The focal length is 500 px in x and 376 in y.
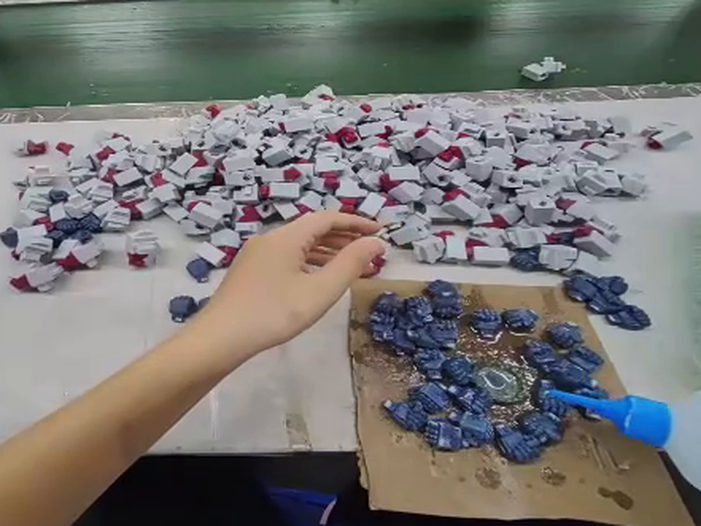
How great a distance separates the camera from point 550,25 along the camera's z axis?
814 millimetres

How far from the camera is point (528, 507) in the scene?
34.4cm

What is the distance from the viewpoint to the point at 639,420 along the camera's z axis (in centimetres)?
33.5

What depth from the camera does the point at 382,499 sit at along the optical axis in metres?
0.331

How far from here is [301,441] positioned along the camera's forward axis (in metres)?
0.344

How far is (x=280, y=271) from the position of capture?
257mm

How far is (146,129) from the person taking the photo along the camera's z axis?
46.5 centimetres

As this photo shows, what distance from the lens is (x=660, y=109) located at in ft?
1.921

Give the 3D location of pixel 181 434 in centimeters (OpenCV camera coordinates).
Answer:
(-10.8, 13.8, 33.4)

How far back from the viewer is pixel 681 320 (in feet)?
1.460
